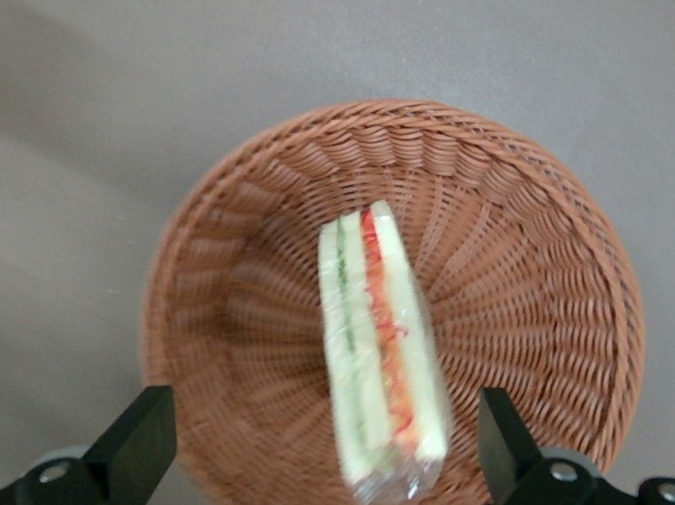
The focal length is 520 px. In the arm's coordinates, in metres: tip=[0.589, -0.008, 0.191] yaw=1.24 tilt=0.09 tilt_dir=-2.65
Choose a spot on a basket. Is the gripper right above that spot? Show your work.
Basket: at (540, 248)
Where the gripper would land: (358, 307)
Gap right in the picture ≈ 0.111 m
Gap up in the picture ≈ 0.022 m
Picture right, in the arm's axes = (cos(yaw), sin(yaw)) = (cos(1.24), sin(1.24)) = (0.325, 0.946)
Picture up, in the arm's axes = (-sin(yaw), cos(yaw)) = (-0.946, 0.325)
Move = gap right · picture right + gap up · picture up = 0.111 · (0.325, 0.946) + 0.022 · (-0.946, 0.325) = (0.015, 0.112) m
New position = tip + move = (0.589, -0.008) + (0.015, 0.112) = (0.604, 0.104) m
Length of the move = √(0.015² + 0.112²) = 0.113 m
Lined up (within 0.02 m)? 0.113 ≥ 0.02, so no
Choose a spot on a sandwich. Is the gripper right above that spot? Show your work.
Sandwich: at (379, 348)
Where the gripper would land: (358, 307)
Gap right in the picture ≈ 0.012 m
Gap up in the picture ≈ -0.016 m
Picture right, in the arm's axes = (cos(yaw), sin(yaw)) = (cos(1.24), sin(1.24)) = (0.325, 0.946)
Picture up, in the arm's axes = (-sin(yaw), cos(yaw)) = (-0.946, 0.325)
Move = gap right · picture right + gap up · picture up = 0.012 · (0.325, 0.946) + (-0.016) · (-0.946, 0.325) = (0.019, 0.006) m
New position = tip + move = (0.589, -0.008) + (0.019, 0.006) = (0.608, -0.002) m
Length of the move = √(0.019² + 0.006²) = 0.01992 m
Lined up (within 0.02 m)? 0.01992 < 0.02, so yes
